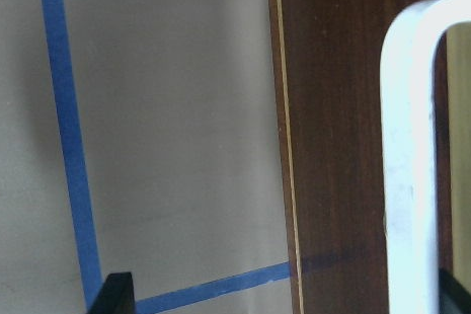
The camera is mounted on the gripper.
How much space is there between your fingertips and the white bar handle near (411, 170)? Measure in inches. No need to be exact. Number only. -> 3
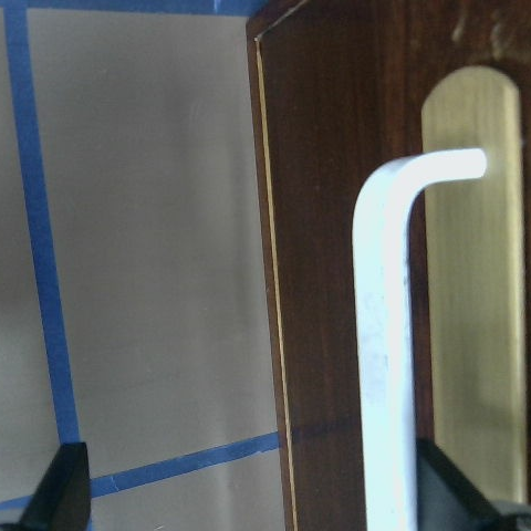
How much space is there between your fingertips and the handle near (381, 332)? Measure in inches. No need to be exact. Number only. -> 2
